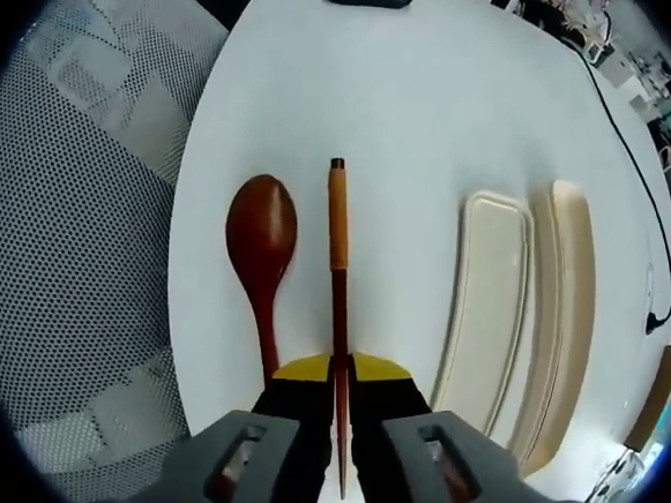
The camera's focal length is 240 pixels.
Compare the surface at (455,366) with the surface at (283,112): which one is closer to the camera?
The surface at (455,366)

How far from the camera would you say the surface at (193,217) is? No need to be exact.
Approximately 5 inches

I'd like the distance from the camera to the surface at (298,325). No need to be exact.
Approximately 5 inches

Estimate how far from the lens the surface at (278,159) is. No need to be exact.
Approximately 5 inches

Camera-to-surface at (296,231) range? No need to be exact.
Approximately 5 inches

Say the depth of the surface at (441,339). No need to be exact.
Approximately 5 inches

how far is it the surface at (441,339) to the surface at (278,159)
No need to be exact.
Approximately 6 inches

